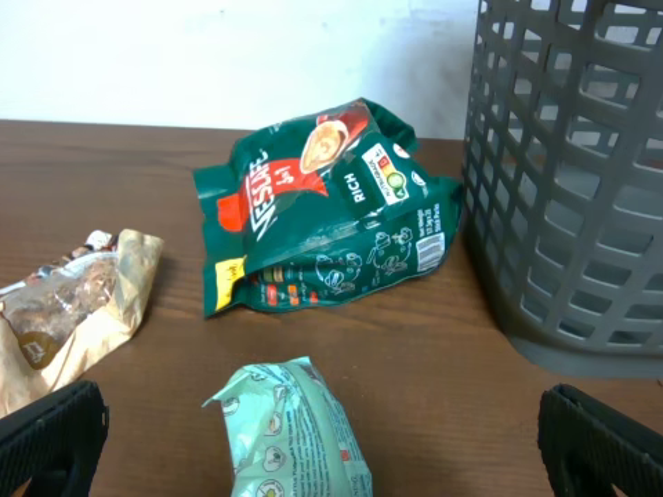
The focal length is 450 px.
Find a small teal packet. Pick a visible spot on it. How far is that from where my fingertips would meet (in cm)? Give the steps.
Where the fingertips would meet: at (316, 407), depth: about 9.5 cm
Small teal packet: at (297, 457), depth: about 20.1 cm
Ahead = object depth - fingertip depth = 20.1 - 9.5 = 10.6 cm
Right of the fingertips: about -0.9 cm
Down from the fingertips: about 6.0 cm
Total distance = sqrt(ahead^2 + right^2 + down^2) = sqrt(10.6^2 + (-0.9)^2 + 6.0^2) = 12.2 cm
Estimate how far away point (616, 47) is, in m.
0.174
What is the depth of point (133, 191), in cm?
47.6
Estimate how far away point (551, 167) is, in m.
0.223
